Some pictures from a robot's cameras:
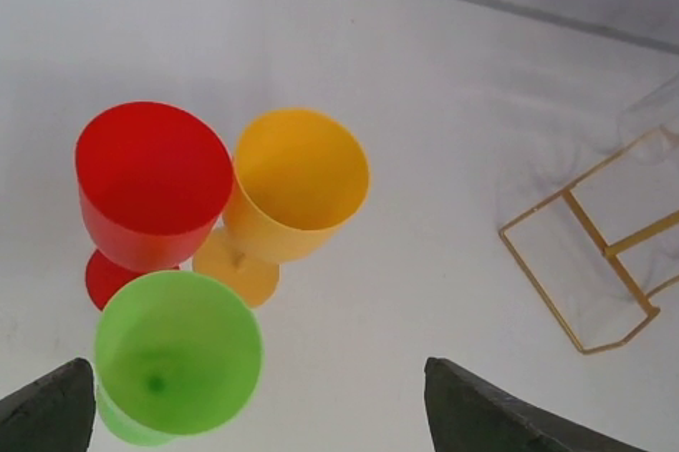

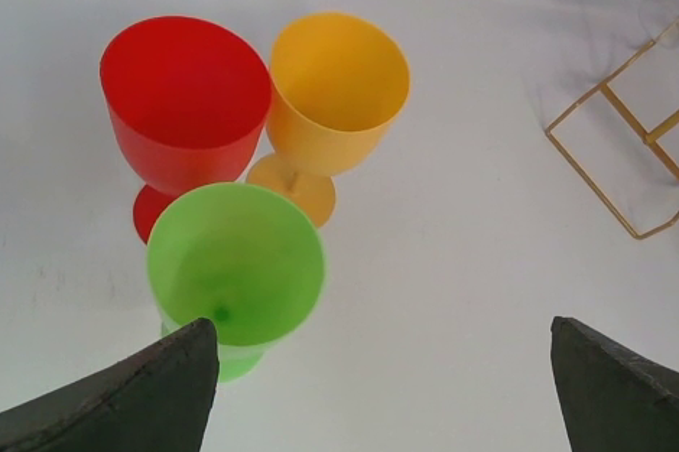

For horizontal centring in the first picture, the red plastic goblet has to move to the right.
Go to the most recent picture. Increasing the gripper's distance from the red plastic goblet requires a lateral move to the right.
